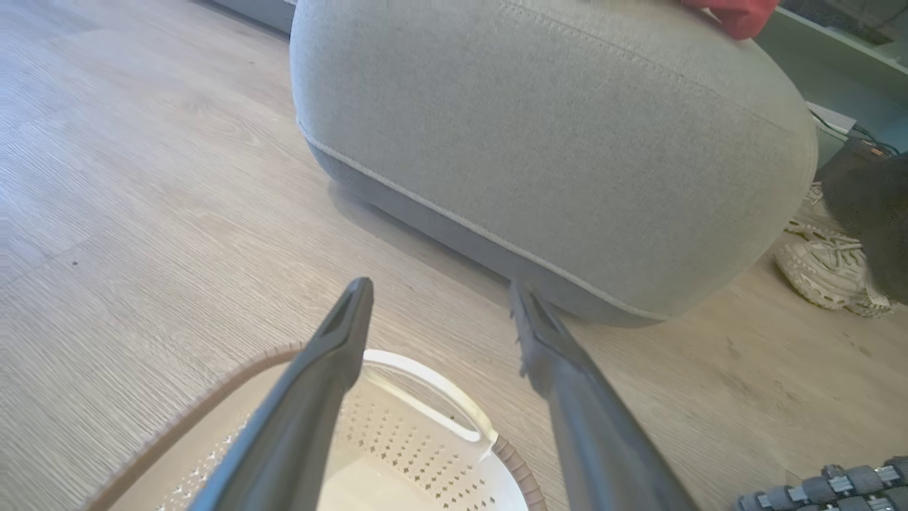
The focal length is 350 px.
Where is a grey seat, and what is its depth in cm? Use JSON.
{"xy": [552, 142], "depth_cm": 33.8}
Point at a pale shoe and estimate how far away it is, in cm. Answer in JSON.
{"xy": [829, 270], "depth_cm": 71.0}
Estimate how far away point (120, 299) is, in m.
0.389
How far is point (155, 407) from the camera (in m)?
0.329
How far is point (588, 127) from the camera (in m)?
0.319
